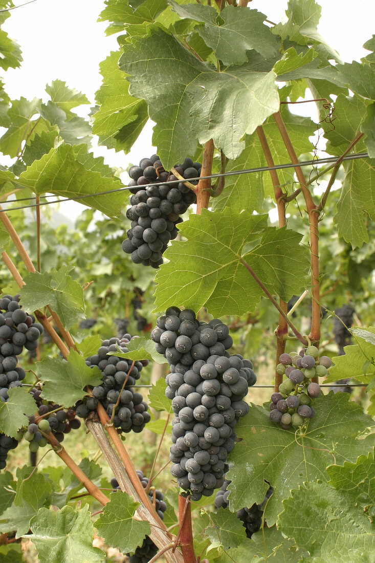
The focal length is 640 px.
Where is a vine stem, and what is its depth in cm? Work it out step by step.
Pixel: (281, 223)
Edge pixels: (261, 127), (277, 390)
Apparent size = sqrt((277 - 261)^2 + (390 - 127)^2) = 263 px
Real size ≈ 25.0 cm
Distance = focal length * real size / apparent size = 640 * 25.0 / 263 = 60.8 cm
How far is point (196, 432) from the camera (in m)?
0.531
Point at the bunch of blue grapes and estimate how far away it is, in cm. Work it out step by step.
Pixel: (201, 396)
Edge pixels: (191, 310), (208, 496)
Apparent size = sqrt((208 - 191)^2 + (496 - 310)^2) = 187 px
Real size ≈ 15.6 cm
Distance = focal length * real size / apparent size = 640 * 15.6 / 187 = 53.4 cm
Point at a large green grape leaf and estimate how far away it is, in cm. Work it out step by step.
Pixel: (195, 96)
Edge pixels: (118, 63), (257, 125)
Apparent size = sqrt((257 - 118)^2 + (125 - 63)^2) = 152 px
Real size ≈ 12.5 cm
Distance = focal length * real size / apparent size = 640 * 12.5 / 152 = 52.6 cm
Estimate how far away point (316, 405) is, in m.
0.569
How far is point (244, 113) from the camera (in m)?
0.505
